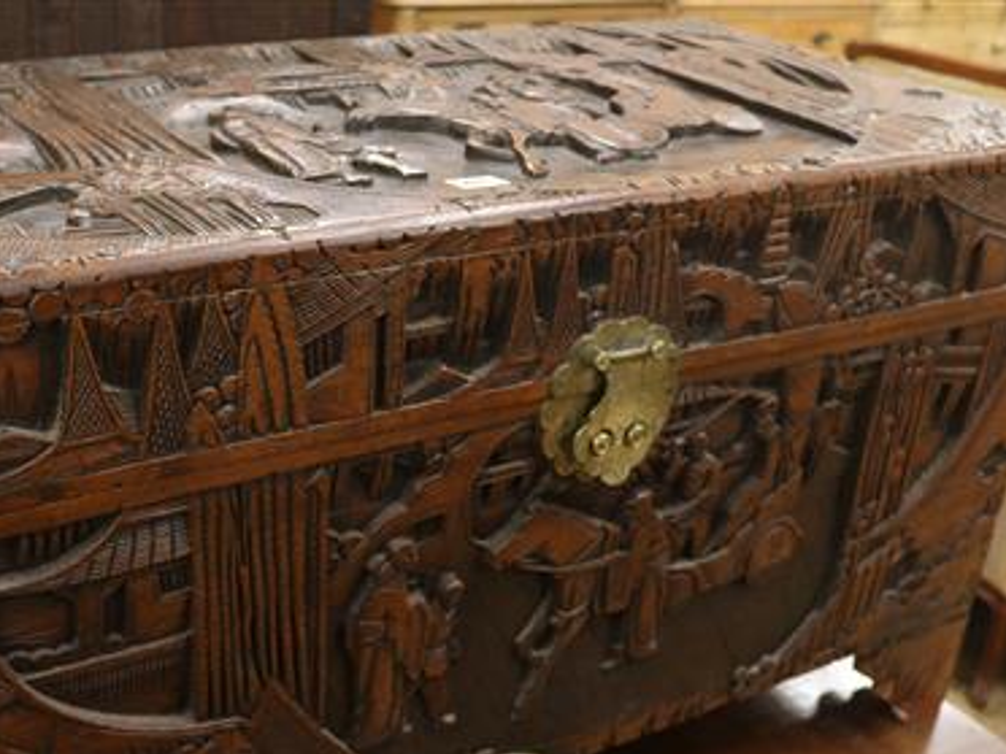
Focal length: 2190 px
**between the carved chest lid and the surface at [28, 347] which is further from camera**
The carved chest lid.

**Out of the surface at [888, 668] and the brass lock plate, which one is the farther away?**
The surface at [888, 668].

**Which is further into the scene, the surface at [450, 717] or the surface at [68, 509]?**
The surface at [450, 717].

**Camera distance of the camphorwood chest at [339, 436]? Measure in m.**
1.3 m.

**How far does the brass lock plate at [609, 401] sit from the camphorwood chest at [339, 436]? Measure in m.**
0.2 m.

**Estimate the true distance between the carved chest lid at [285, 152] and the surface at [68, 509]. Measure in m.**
0.3 m.

